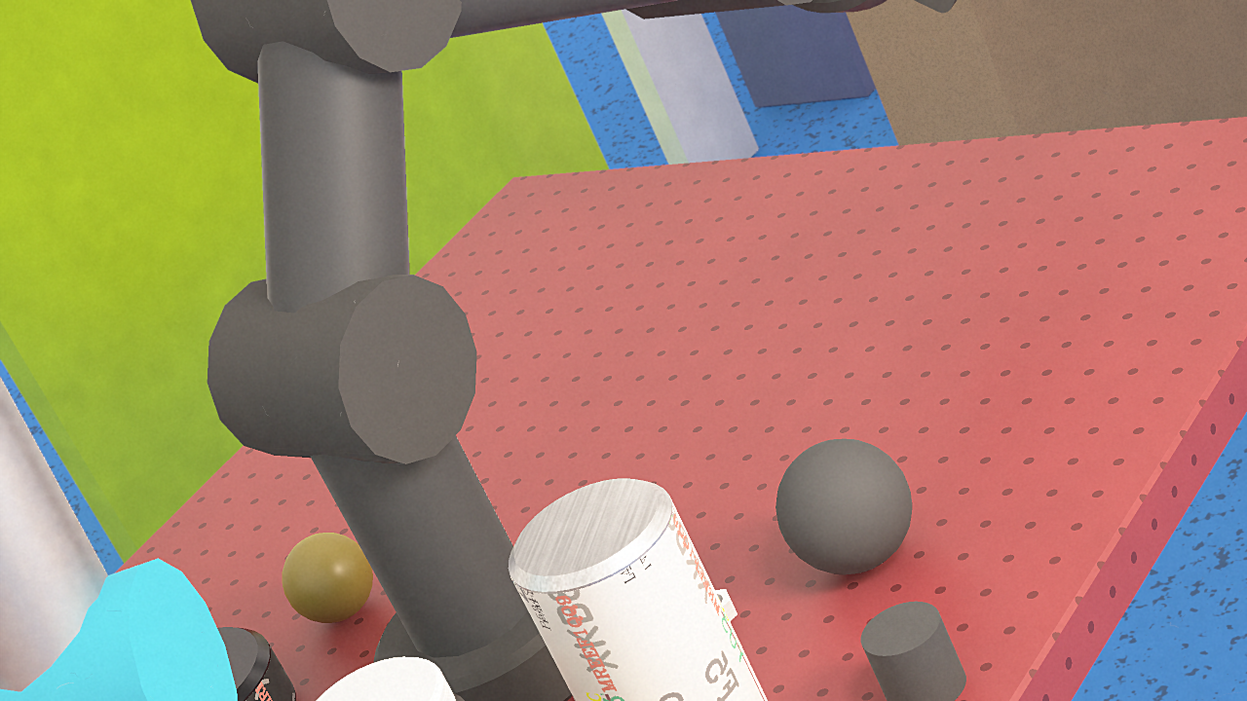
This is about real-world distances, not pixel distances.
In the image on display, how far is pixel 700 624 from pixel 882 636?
76 mm

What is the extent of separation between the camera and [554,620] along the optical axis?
933 mm

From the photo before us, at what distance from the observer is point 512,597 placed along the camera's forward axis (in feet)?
3.531

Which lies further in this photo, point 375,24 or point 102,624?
point 375,24

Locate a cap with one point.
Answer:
[913, 654]

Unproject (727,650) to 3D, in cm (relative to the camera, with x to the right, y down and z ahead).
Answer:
(3.9, 11.3, 95.7)

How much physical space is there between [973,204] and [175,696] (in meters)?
0.571

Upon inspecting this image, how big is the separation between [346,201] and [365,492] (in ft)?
0.394

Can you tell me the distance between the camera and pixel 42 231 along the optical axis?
2.469m

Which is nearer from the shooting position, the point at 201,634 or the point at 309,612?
the point at 201,634

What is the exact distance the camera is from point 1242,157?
1.243 metres

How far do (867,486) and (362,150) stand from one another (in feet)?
0.804

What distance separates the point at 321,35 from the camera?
99.3cm

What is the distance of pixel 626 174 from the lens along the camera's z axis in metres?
1.528

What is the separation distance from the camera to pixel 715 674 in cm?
95.0

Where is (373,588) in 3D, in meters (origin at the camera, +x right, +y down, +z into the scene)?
(-0.120, 0.114, 1.226)

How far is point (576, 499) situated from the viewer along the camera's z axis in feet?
3.164
